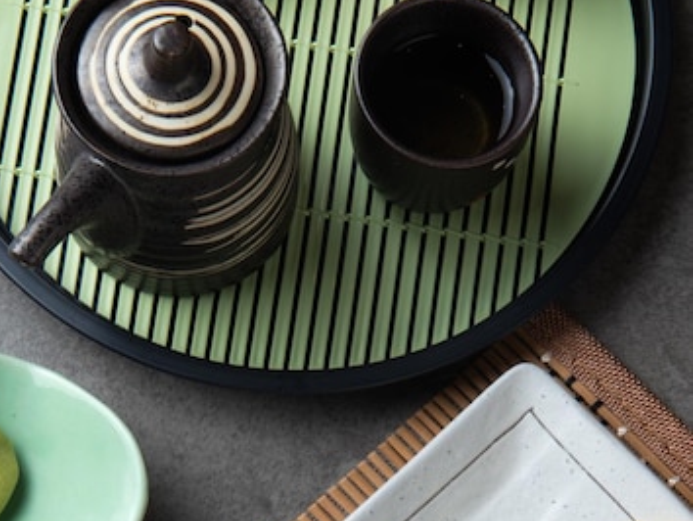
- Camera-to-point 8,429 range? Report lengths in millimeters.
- approx. 859 mm
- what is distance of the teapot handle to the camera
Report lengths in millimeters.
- approx. 742 mm
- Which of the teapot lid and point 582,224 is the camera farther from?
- point 582,224
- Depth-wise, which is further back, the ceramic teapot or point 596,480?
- point 596,480
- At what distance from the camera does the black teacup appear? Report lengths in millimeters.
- approx. 837 mm
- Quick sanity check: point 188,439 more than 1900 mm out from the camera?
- no
